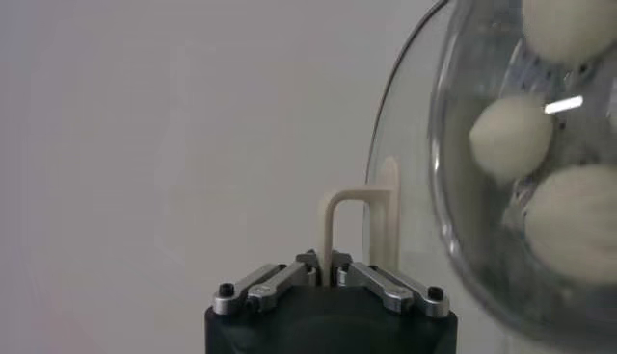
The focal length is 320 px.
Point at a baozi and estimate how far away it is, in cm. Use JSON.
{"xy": [510, 135], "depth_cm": 24.4}
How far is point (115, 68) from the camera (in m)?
0.528
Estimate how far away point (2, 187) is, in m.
0.517
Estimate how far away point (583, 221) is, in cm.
17.9
